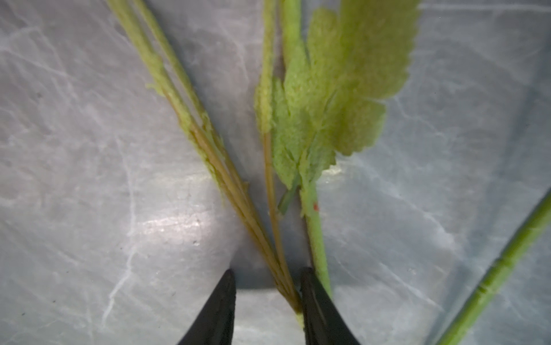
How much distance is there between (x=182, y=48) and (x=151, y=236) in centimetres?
7.7

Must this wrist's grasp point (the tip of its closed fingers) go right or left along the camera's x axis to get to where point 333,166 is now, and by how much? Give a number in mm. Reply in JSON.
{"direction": "right", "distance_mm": 29}

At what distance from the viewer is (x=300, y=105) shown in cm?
7.5

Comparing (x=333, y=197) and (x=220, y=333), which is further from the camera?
(x=333, y=197)

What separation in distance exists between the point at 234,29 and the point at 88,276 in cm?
12.6

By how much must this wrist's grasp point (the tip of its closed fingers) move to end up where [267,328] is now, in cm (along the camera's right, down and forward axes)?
(0.0, 3.3, 1.2)

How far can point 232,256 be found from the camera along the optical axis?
0.094 meters

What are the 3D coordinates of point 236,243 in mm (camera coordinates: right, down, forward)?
(-16, 35, 93)

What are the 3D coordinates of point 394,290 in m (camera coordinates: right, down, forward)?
(0.067, 0.062, 0.103)

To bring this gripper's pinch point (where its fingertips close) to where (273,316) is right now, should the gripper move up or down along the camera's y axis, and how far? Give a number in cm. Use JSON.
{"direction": "down", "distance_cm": 2.5}

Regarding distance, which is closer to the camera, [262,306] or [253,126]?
[253,126]

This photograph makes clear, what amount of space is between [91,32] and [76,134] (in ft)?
0.121

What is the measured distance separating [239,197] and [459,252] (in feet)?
0.377

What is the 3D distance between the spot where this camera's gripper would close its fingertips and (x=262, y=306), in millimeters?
21

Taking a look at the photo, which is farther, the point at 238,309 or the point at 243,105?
the point at 238,309

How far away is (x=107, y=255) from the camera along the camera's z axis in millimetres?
92

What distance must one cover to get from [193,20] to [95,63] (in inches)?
1.56

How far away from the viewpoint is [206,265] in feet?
0.312

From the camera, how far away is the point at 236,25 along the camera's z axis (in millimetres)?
70

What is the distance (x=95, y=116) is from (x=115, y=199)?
0.033m

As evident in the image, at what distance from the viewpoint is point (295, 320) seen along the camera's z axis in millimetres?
106

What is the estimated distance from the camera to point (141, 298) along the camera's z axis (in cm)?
9.9

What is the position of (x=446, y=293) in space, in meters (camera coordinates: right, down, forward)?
(0.097, 0.065, 0.105)

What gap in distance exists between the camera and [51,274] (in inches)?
3.68

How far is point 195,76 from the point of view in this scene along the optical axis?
7.4cm
